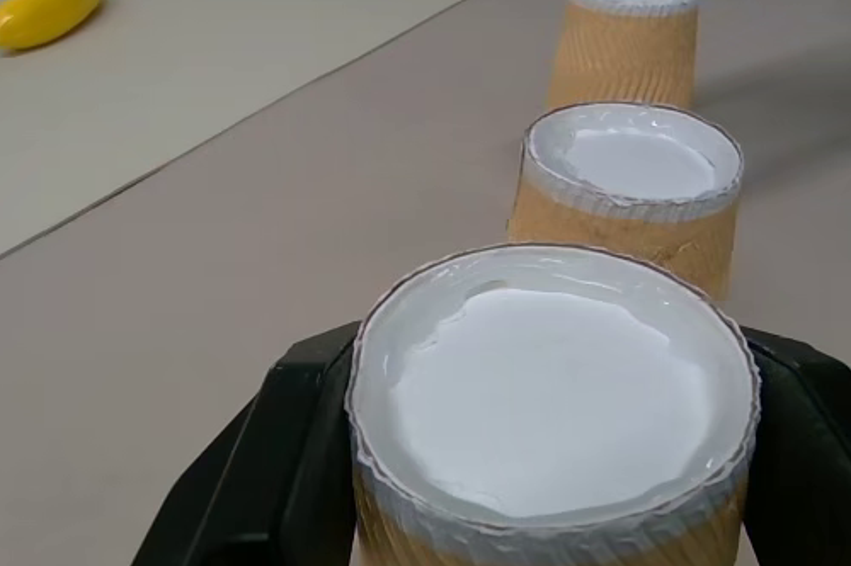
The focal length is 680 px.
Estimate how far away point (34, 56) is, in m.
0.419
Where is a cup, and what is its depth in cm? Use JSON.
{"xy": [554, 401], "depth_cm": 8.2}
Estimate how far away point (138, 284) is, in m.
0.246
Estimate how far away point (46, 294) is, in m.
0.241
